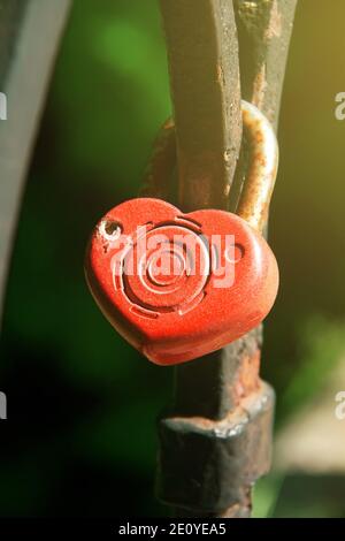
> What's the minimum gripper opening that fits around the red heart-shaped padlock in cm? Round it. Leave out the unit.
5
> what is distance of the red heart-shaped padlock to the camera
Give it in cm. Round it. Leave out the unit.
34
